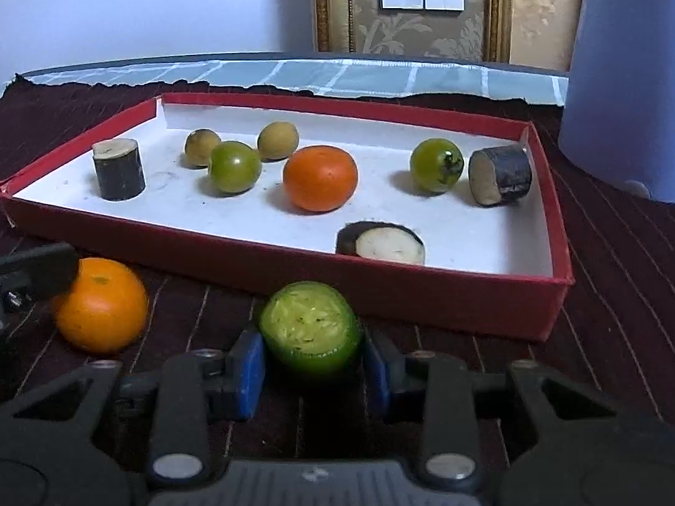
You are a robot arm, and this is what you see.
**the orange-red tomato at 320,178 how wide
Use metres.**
0.043 metres.

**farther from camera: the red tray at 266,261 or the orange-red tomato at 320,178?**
The orange-red tomato.

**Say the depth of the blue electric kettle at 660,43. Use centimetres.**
23.5 centimetres.

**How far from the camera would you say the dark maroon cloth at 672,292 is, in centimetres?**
18.8 centimetres.

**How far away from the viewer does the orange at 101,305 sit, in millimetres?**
173 millimetres.

